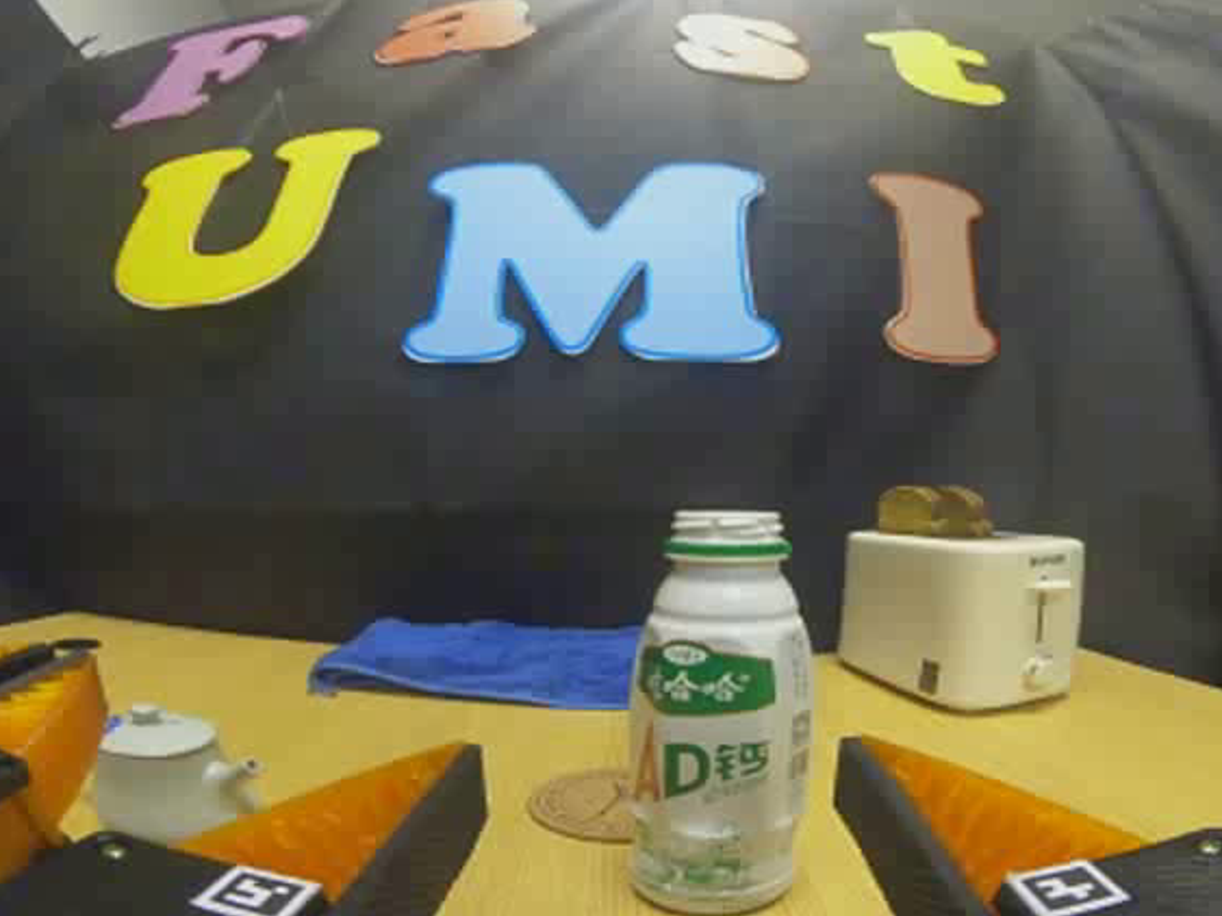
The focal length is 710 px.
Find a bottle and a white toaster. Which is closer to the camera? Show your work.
Bottle: pixel (715, 719), depth ≈ 22.0 cm
White toaster: pixel (958, 628), depth ≈ 46.8 cm
Comparison: 22.0 < 46.8
Closer: bottle
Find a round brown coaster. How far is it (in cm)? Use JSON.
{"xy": [580, 806], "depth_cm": 33.5}
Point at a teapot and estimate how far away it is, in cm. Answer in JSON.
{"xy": [166, 780], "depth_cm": 21.6}
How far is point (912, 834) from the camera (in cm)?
10.5
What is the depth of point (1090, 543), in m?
0.69
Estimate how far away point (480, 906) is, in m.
0.24
